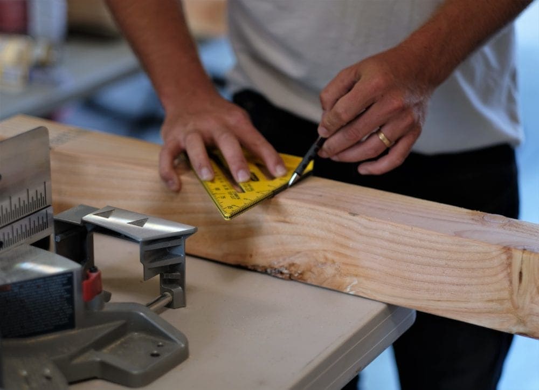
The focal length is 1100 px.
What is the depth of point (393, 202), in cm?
132.9
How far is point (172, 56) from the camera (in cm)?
152.7
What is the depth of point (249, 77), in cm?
165.3
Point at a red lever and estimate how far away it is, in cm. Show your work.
Location: (91, 284)
Edge pixels: (88, 301), (96, 267)
Span in pixels = √((96 - 88)² + (301 - 267)²) = 35 px
Physical span ≈ 3.7 cm
Distance = focal length × physical span / span in pixels = 1100 × 3.7 / 35 = 116.3 cm
